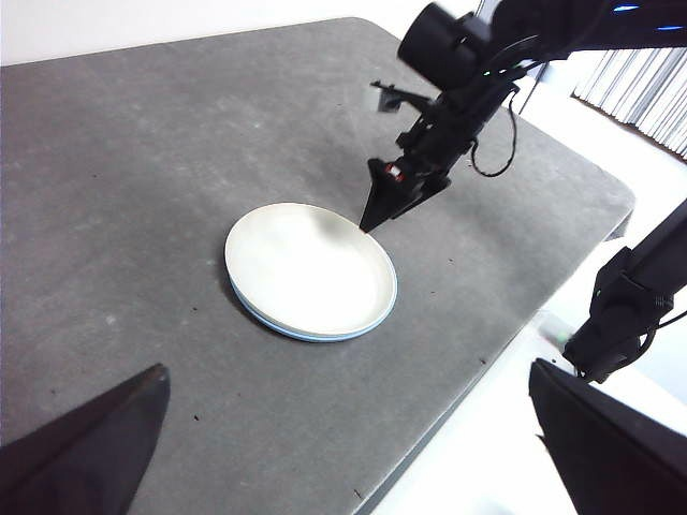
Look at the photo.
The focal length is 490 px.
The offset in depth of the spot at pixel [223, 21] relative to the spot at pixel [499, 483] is 478 mm.
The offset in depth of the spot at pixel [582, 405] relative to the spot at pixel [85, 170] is -522 mm.
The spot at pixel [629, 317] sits 536 mm from the camera.
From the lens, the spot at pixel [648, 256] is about 512 mm away.
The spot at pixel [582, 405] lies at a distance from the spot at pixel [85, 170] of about 662 mm.
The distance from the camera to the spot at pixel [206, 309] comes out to 524 mm.
